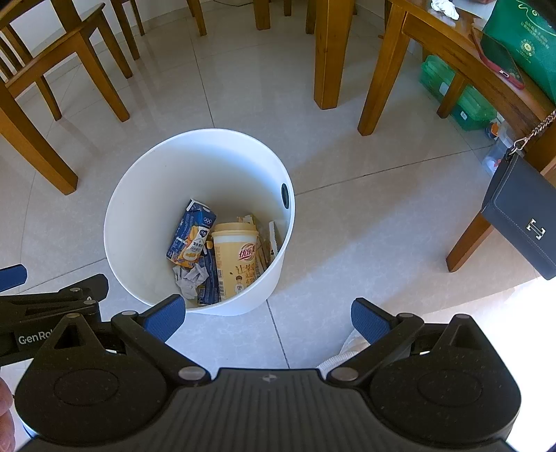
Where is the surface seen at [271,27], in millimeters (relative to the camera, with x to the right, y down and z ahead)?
(3, -1052, 936)

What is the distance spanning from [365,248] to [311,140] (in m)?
0.326

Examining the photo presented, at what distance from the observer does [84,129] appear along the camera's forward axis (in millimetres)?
712

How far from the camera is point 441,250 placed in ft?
1.678

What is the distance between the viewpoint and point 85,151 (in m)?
0.660

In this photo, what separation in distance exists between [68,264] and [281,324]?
22.40 inches

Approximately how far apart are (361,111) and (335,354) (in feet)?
2.247

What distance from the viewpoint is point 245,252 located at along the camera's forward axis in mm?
307

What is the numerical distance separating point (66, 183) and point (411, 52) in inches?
58.96

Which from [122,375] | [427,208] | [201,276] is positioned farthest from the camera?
[427,208]

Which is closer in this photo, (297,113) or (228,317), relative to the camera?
(228,317)

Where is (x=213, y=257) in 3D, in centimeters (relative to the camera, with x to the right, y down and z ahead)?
(-8.3, 2.8, 35.7)

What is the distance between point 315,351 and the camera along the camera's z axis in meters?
0.432

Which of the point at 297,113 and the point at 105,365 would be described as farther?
the point at 297,113

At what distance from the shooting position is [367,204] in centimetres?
56.6

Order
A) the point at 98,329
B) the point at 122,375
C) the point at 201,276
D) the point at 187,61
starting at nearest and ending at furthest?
1. the point at 122,375
2. the point at 98,329
3. the point at 201,276
4. the point at 187,61

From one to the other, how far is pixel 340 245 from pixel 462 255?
11.18 inches

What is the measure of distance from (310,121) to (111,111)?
753mm

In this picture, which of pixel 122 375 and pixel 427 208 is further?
pixel 427 208

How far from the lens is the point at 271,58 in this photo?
31.93 inches

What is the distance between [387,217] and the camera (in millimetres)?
551

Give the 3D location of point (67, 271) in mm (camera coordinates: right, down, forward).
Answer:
(-540, 90, 501)

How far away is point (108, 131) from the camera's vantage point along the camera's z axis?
68.6 centimetres
